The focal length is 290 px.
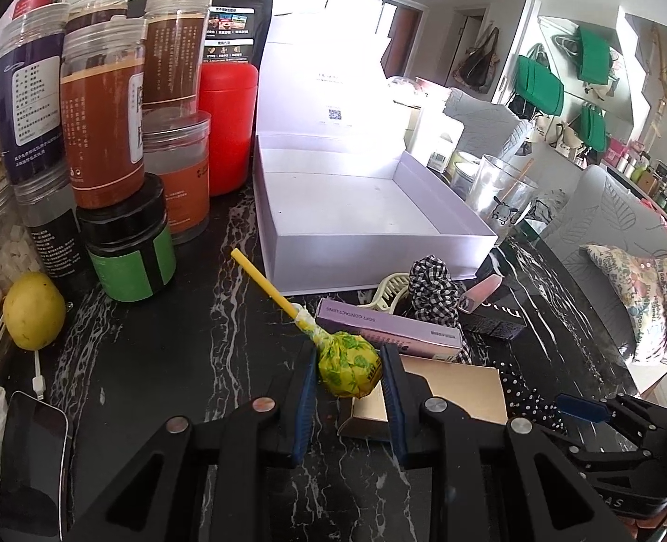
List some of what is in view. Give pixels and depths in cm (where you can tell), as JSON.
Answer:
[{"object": "red canister", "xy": [228, 126], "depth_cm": 26.0}, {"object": "phone", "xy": [34, 455]}, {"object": "lemon", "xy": [34, 310]}, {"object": "yellow-green wrapped lollipop", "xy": [348, 371], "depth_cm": 10.3}, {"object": "open white box", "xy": [362, 211], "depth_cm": 34.3}, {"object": "lilac carton", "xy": [390, 329], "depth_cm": 15.8}]

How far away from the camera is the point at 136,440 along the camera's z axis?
118mm

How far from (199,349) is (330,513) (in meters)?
0.133

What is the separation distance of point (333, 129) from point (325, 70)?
0.447 feet

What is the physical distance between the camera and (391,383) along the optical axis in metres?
0.091

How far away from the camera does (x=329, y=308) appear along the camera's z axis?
0.160 m

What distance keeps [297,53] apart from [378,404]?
51.0 cm

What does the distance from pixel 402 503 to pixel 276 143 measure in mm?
394

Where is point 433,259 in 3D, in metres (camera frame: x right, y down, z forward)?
(0.075, -0.009, 0.207)

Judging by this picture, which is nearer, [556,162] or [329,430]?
[329,430]

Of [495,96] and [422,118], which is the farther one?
[495,96]

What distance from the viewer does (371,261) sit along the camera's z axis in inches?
9.00

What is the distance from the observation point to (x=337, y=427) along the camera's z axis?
15.6 cm

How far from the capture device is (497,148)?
2.047ft

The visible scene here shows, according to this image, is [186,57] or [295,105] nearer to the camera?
[186,57]

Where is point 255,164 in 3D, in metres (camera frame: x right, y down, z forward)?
(-0.096, -0.131, 0.328)

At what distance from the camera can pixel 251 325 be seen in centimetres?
19.9

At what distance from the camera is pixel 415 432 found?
70 millimetres
